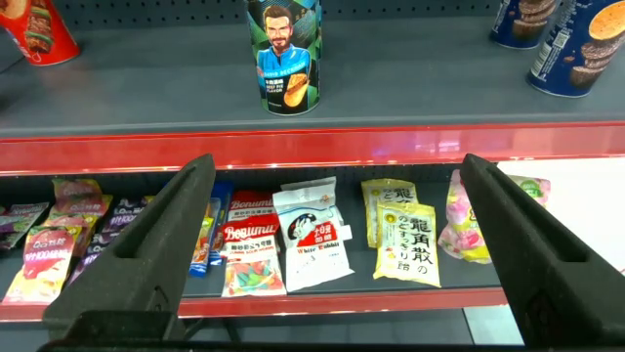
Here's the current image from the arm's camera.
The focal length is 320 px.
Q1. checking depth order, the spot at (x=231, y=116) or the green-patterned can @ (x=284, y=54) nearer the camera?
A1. The green-patterned can @ (x=284, y=54).

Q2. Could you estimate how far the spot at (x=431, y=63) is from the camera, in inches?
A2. Around 16.9 inches.

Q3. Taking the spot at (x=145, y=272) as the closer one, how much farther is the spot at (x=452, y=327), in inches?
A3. Around 34.9 inches.

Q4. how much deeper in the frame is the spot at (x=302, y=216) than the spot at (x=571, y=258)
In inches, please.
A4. Around 24.3 inches.

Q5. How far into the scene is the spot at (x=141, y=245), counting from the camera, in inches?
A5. Around 3.3 inches.

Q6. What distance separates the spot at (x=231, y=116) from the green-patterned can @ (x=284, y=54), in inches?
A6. Around 3.7 inches.

